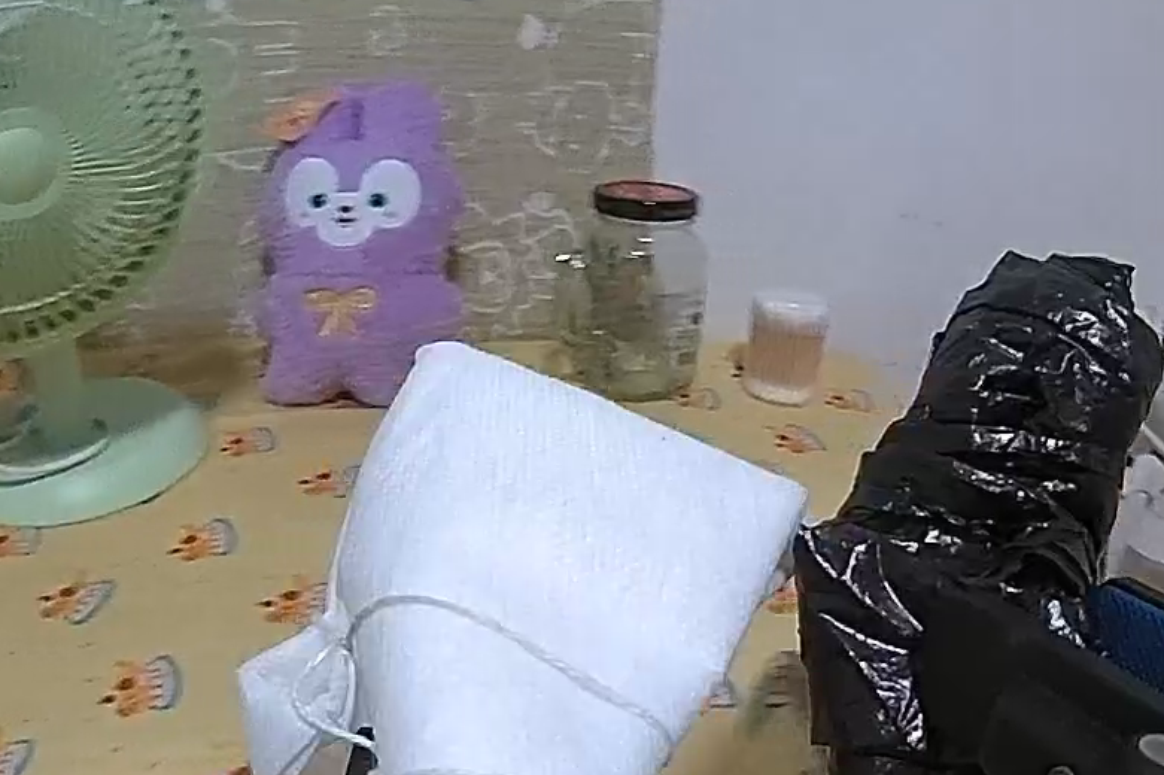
### Which side, left or right, should the arm veer to deliberately nudge the purple plush toy?
left

### Where, right or left, would the purple plush toy be in a top-bottom flipped copy of the picture?
left

